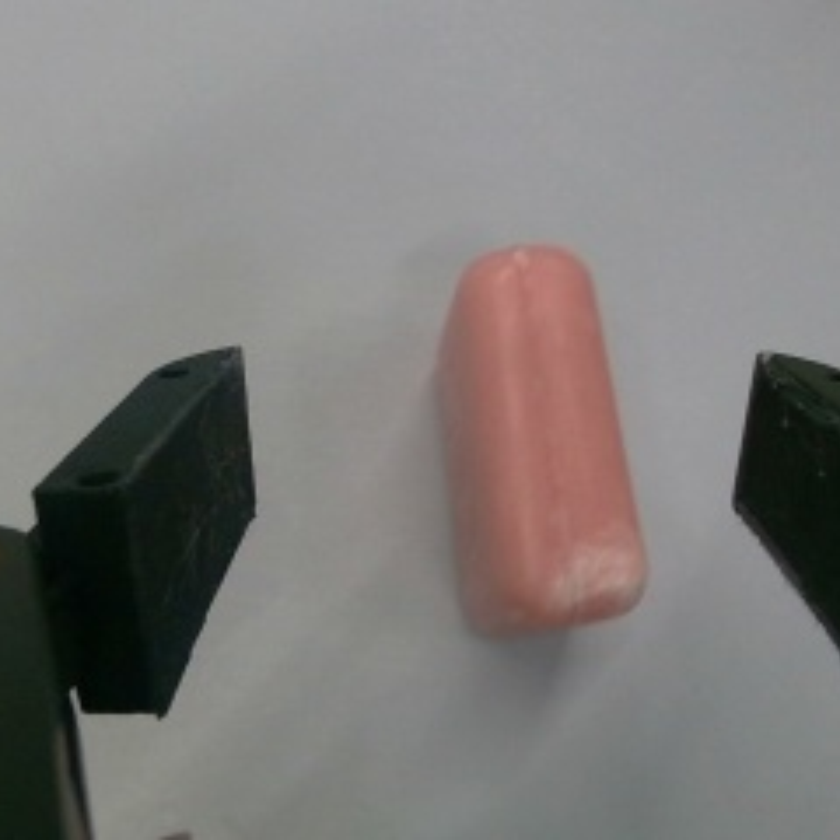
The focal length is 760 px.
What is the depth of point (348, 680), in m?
0.176
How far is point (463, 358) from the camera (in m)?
0.160
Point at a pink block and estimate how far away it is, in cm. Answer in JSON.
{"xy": [554, 568], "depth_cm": 13.7}
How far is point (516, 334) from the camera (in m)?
0.151
